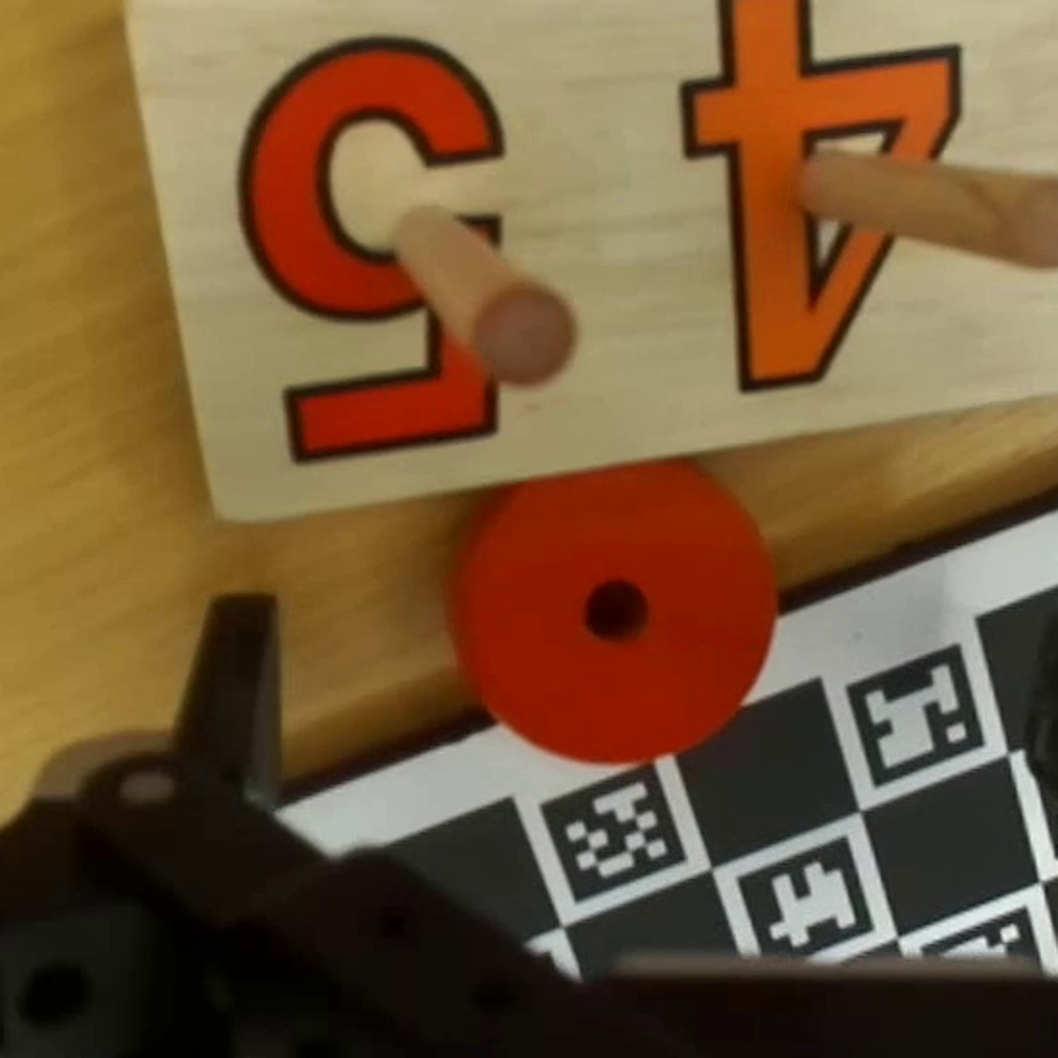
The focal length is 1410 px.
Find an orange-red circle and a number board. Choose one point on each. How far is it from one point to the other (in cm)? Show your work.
Orange-red circle: at (615, 677), depth ~ 15.8 cm
Number board: at (1043, 78), depth ~ 14.1 cm
Difference in the image plane ~ 7.4 cm
Depth difference = 15.8 - 14.1 = 1.7 cm
Straight-line distance = sqrt(difference in the image plane**2 + depth difference**2) = sqrt(7.4**2 + 1.7**2) = 7.6 cm
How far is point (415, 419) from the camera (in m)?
0.145
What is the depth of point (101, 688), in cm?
16.6
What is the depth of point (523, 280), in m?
0.091
